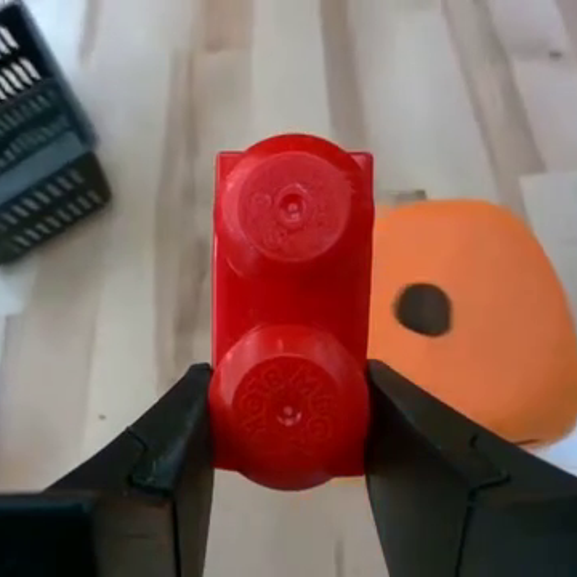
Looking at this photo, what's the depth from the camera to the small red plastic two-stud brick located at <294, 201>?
The depth is 8.2 centimetres.
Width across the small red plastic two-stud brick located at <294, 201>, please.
2.7 centimetres wide.
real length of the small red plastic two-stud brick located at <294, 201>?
Around 5.8 centimetres, longest side.
